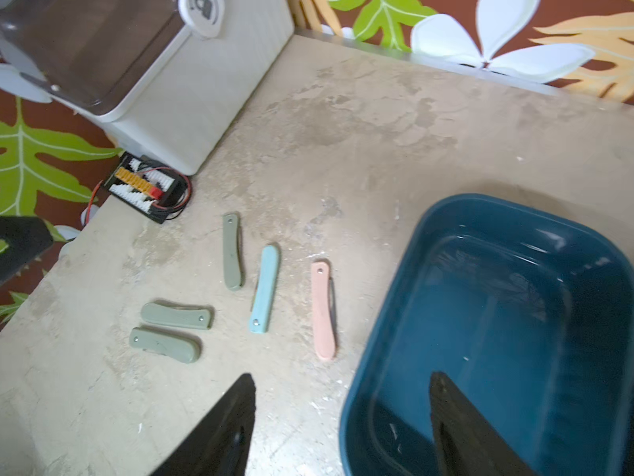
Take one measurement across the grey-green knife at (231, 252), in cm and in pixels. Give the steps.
Real size ≈ 10.0 cm
Endpoints: (229, 213), (234, 290)
Size in pixels = √((234 - 229)² + (290 - 213)²) = 77 px
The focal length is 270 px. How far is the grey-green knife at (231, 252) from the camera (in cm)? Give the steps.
Depth = focal length × real size / size in pixels = 270 × 10.0 / 77 = 35.1 cm
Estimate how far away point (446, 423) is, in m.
0.081
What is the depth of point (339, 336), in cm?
28.8
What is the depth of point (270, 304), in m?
0.311
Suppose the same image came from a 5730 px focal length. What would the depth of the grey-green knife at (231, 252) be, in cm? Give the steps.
Depth = focal length × real size / size in pixels = 5730 × 10.0 / 77 = 744.2 cm
